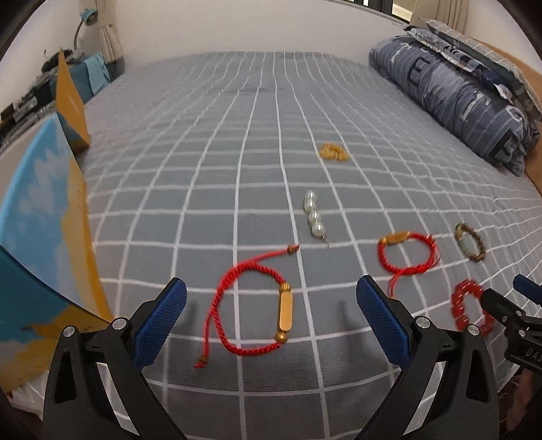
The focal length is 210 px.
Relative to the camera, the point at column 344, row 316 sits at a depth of 12.9 centimeters.
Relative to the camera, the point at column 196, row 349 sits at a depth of 11.2 centimeters.
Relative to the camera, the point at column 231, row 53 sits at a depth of 79.6 centimeters.
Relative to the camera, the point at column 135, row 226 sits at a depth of 17.0 centimeters.
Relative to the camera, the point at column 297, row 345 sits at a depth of 11.7 centimeters.
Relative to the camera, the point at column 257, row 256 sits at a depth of 16.0 centimeters.
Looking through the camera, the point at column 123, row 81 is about 65.9 centimeters away.
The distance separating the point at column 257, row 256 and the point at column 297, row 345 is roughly 7.3 centimeters.
